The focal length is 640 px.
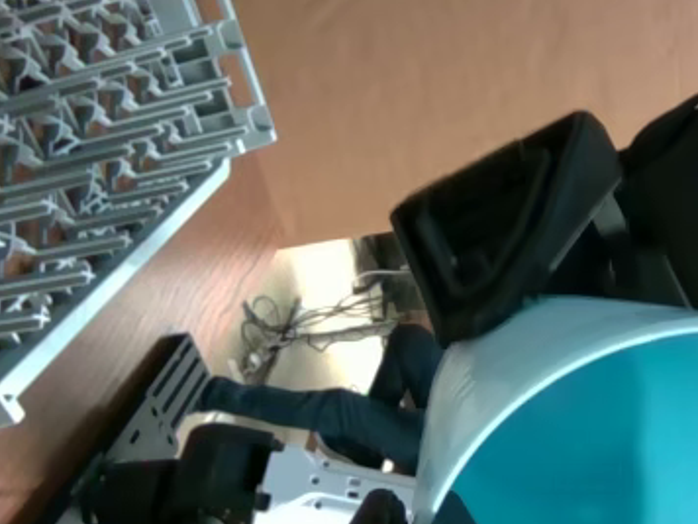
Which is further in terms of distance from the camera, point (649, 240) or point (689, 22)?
point (689, 22)

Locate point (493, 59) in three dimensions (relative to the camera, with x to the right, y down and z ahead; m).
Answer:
(0.189, -0.263, 0.831)

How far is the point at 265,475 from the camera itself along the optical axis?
0.466 metres

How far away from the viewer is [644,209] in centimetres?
18.9

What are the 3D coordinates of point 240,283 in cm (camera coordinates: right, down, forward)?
(-14.1, 2.9, 85.4)

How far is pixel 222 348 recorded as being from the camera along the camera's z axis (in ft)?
2.583

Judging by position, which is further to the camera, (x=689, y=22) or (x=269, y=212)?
(x=269, y=212)

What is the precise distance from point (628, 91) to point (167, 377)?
66.0 centimetres

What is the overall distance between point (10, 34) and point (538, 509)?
1.778 feet

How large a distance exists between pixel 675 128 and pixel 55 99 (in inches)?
19.40

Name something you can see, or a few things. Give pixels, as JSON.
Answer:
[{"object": "dishwasher rack", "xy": [8, 138]}]

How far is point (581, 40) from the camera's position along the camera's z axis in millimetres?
797

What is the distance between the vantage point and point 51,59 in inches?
22.31

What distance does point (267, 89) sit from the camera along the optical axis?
90.5cm

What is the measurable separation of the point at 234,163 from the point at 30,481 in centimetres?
50.6

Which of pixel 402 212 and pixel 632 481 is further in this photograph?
pixel 402 212

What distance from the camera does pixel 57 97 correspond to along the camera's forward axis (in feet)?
1.782

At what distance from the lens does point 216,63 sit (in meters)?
0.739
